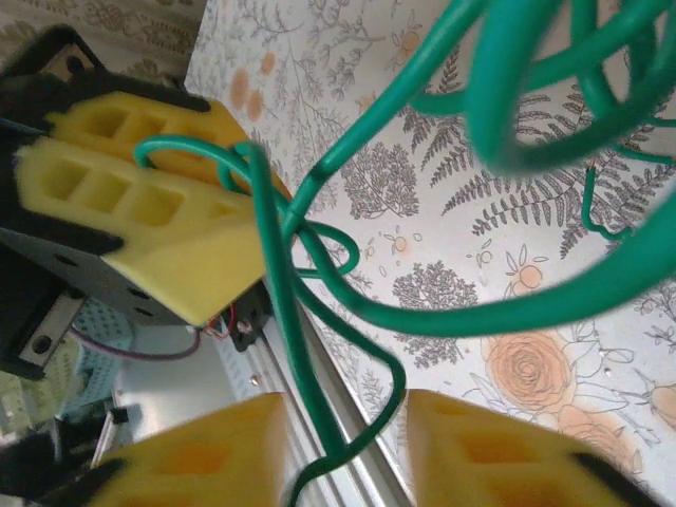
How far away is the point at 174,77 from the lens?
0.584m

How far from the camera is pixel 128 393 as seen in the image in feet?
2.393

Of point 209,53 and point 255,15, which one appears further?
point 209,53

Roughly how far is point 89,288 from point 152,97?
55mm

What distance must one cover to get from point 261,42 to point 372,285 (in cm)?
25.7

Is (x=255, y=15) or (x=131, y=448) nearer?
(x=131, y=448)

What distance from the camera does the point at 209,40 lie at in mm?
460

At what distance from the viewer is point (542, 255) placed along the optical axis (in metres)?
0.188

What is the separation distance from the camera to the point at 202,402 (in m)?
0.481

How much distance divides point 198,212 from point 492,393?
176 millimetres

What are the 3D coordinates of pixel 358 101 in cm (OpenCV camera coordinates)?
(1.2, -10.2, 27.9)

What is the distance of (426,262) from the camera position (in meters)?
0.238

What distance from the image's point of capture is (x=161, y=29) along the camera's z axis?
535mm

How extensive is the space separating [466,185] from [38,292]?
19.0cm

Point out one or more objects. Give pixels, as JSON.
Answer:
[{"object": "green cable", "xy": [476, 317]}]

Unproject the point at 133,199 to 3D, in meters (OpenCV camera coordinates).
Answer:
(-0.047, -0.012, 0.093)

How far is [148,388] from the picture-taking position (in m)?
0.637

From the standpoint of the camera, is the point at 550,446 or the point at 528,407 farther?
the point at 528,407
